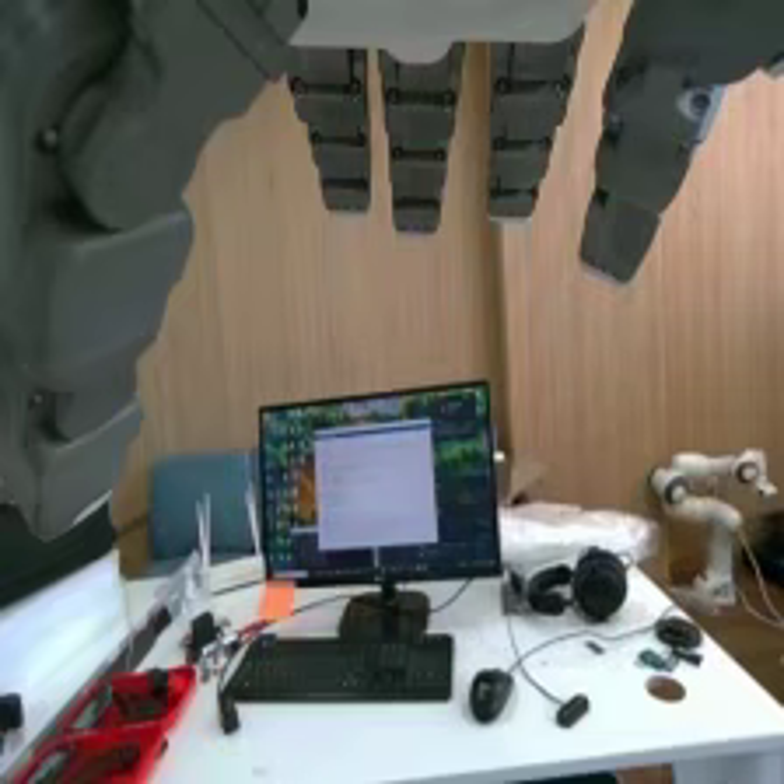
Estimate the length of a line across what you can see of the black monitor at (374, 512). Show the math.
True size ~ 54.4 cm
Edge pixels: (262, 520), (496, 505)
Size in the image = sqrt((496 - 262)**2 + (520 - 505)**2) = 234 px
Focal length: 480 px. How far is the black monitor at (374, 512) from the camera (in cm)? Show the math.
Depth = focal length * true size / size in the image = 480 * 54.4 / 234 = 111.6 cm
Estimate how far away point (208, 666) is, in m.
1.017
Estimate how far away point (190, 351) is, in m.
2.903
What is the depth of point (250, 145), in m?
2.847
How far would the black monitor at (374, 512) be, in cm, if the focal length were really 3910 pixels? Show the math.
Depth = focal length * true size / size in the image = 3910 * 54.4 / 234 = 909.0 cm
